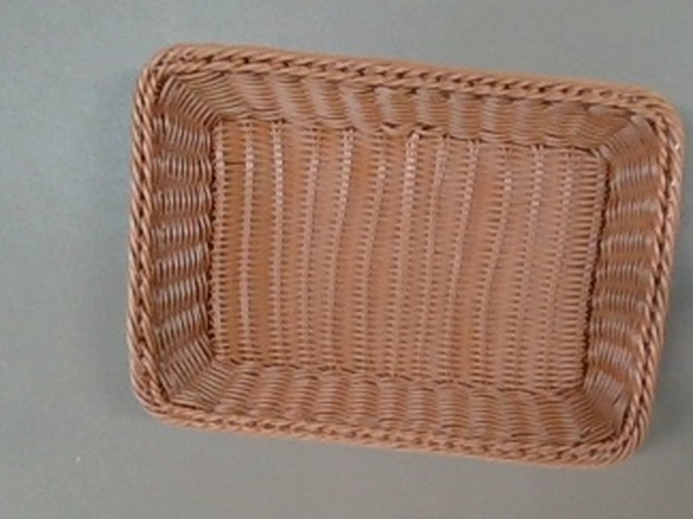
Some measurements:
- Point <428, 99> — depth (millimeters)? Digits only.
= 538
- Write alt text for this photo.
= An empty rectangular woven brown basket on a plain grey surface, seen from above.
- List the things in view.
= A woven basket, a plain grey surface.
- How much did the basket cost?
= Can't tell from the photo.
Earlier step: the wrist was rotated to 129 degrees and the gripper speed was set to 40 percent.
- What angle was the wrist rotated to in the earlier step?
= The wrist was rotated to 129 degrees.
- So how far away from us is the brown basket at <394, 73> in this picture (millimeters)? Digits only.
= 527
- Point <499, 20> is how far from the camera (millimeters)? Digits only.
= 575
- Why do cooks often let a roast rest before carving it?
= Resting helps the meat hold on to its juices, so less runs out when it is cut.
